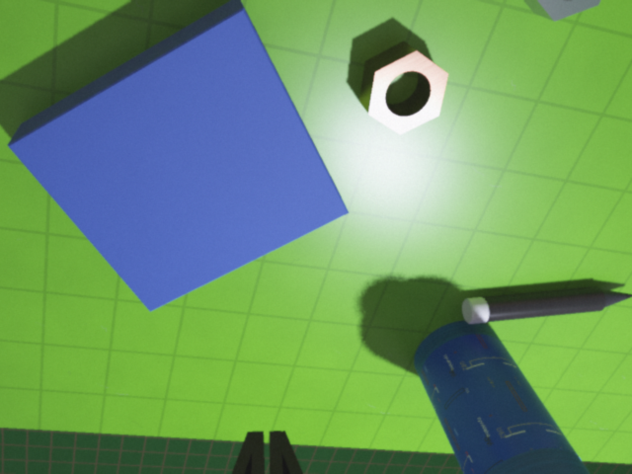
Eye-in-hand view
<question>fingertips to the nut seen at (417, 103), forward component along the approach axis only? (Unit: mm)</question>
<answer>227 mm</answer>
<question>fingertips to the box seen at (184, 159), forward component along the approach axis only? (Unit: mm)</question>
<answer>197 mm</answer>
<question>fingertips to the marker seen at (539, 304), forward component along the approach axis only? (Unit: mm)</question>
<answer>244 mm</answer>
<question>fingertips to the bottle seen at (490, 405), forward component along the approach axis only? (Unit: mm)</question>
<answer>181 mm</answer>
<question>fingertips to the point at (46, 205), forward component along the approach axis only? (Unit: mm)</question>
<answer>221 mm</answer>
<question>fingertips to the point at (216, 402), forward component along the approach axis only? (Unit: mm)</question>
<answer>242 mm</answer>
